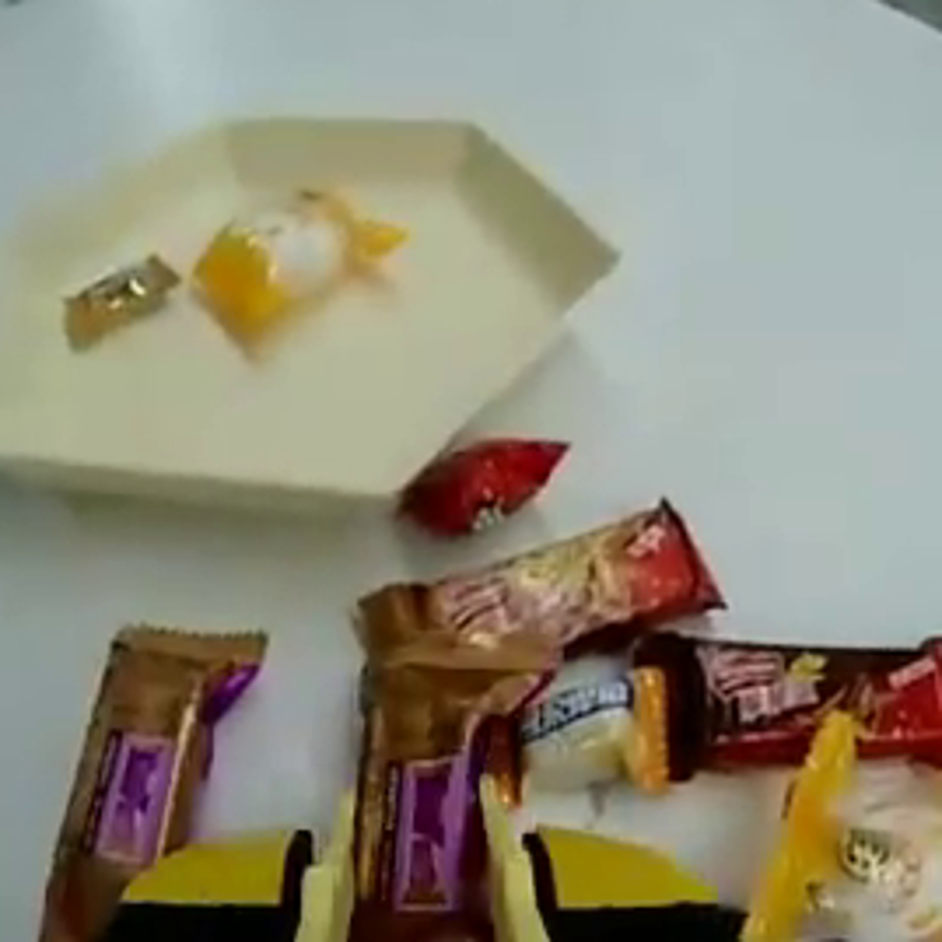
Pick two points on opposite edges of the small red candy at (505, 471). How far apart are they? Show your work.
Real size ≈ 4.5 cm
Endpoints: (405, 517), (564, 445)
Size in the image = √((564 - 405)² + (517 - 445)²) = 175 px
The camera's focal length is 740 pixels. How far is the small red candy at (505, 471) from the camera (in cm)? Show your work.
Distance from the camera = focal length × real size / size in the image = 740 × 4.5 / 175 = 19.0 cm
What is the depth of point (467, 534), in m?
0.193
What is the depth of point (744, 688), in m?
0.151
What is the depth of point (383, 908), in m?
0.113
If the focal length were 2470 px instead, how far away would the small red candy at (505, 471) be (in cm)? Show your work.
Distance from the camera = focal length × real size / size in the image = 2470 × 4.5 / 175 = 63.5 cm
